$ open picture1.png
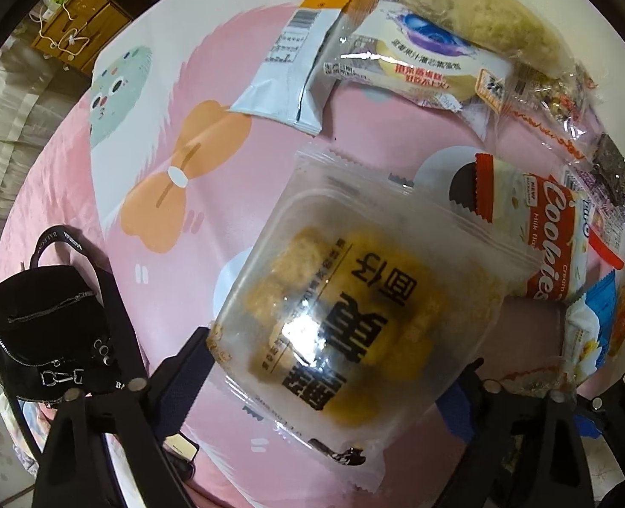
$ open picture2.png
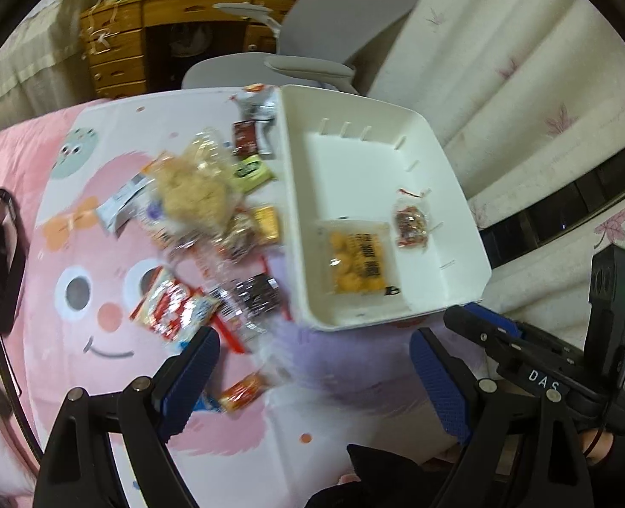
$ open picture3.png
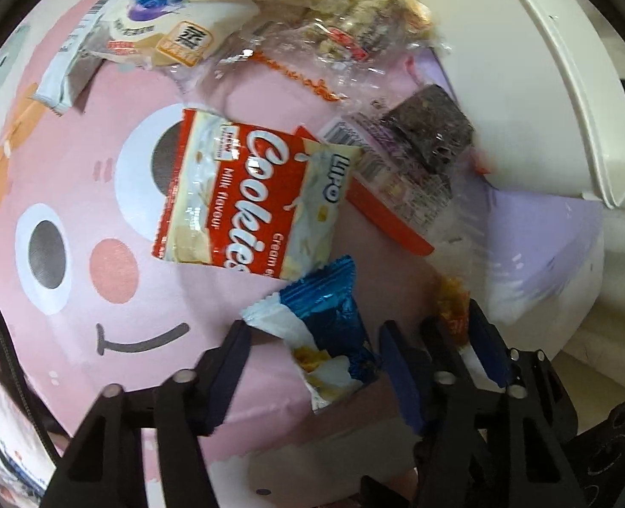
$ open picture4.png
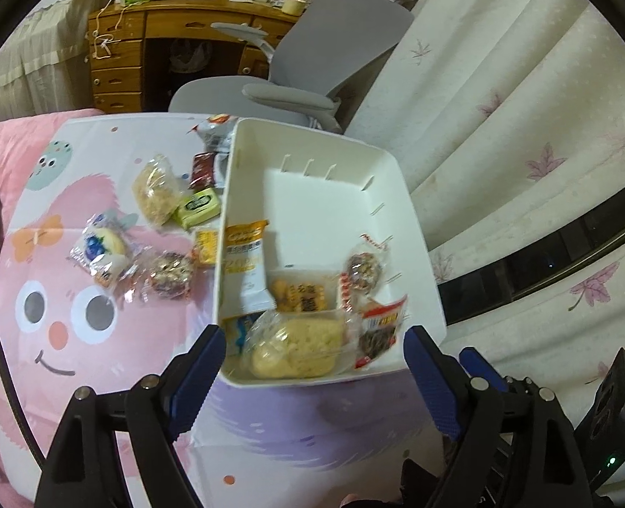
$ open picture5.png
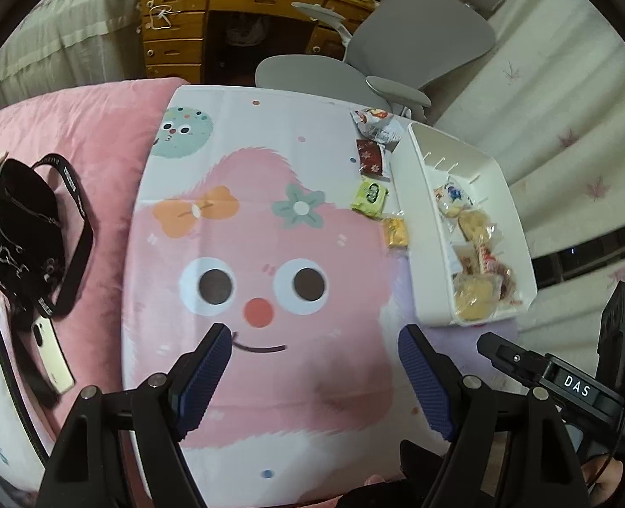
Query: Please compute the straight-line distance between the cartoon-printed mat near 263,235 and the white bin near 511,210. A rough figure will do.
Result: ~460 millimetres.
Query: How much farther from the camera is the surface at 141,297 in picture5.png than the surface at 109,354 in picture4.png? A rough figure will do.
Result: 48 millimetres.
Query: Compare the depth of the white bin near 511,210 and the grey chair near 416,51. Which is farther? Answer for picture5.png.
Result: The grey chair.
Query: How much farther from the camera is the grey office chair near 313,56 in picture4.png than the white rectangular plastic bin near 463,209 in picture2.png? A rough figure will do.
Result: 341 millimetres.
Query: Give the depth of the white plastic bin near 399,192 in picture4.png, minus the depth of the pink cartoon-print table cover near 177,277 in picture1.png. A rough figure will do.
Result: 226 millimetres.
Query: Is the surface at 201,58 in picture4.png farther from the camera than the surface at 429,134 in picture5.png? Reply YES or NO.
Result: YES.
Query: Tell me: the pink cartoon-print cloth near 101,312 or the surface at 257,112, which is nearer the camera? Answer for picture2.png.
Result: The pink cartoon-print cloth near 101,312.
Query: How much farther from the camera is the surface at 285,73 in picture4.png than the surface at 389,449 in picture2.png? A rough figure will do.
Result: 529 millimetres.
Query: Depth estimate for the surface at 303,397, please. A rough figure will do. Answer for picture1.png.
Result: ~92 millimetres.
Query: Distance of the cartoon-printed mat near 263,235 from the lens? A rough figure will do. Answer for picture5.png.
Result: ~328 millimetres.
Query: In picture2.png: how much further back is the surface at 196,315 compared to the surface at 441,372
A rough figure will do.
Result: ~166 millimetres.
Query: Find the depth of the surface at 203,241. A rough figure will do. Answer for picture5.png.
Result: ~302 millimetres.
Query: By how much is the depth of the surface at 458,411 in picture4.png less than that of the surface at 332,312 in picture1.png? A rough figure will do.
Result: 29 millimetres.
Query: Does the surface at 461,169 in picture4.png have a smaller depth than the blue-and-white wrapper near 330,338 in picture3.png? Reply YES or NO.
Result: NO.
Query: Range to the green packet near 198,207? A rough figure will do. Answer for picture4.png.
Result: ~312 millimetres.
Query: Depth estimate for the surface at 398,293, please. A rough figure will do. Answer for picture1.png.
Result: ~86 millimetres.
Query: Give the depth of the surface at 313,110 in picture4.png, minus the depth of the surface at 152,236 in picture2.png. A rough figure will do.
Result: 315 millimetres.
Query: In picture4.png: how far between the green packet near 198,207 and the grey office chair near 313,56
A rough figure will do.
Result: ~677 millimetres.
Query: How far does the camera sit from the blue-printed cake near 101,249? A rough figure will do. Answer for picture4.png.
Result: ~221 millimetres.
